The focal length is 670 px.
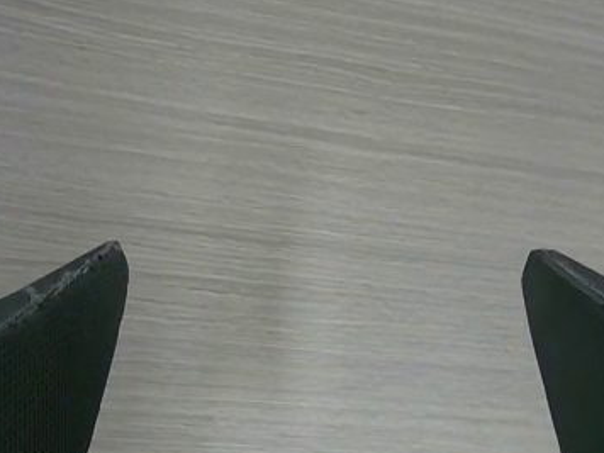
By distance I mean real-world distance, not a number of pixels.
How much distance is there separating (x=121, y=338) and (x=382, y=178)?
17.1cm

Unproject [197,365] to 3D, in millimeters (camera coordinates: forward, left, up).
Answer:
(367, 55, -74)

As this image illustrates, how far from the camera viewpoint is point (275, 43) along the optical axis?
0.398 meters

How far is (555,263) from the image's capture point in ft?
0.440

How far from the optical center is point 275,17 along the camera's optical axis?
40.0 cm

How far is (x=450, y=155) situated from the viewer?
1.333ft

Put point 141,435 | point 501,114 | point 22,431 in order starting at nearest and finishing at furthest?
point 22,431 < point 141,435 < point 501,114

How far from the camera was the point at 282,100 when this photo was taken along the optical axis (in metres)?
0.394

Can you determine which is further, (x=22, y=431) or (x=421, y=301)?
(x=421, y=301)

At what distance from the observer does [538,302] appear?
14.2 cm

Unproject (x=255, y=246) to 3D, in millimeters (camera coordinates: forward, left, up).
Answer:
(380, 26, -11)

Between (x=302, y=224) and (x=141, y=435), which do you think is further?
(x=302, y=224)

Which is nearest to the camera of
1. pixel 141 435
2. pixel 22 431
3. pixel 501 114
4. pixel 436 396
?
pixel 22 431

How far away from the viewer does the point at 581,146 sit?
0.421 meters

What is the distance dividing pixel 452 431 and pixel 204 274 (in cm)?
16.7

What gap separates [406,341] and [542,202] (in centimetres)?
12.5

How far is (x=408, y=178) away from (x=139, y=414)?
19.9 cm

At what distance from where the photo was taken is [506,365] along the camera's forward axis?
394 mm

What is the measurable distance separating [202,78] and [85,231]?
0.354 feet

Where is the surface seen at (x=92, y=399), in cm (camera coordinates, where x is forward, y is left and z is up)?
(13.6, 4.1, -3.4)

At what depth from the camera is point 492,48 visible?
421mm

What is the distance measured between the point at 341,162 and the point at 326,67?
60 millimetres
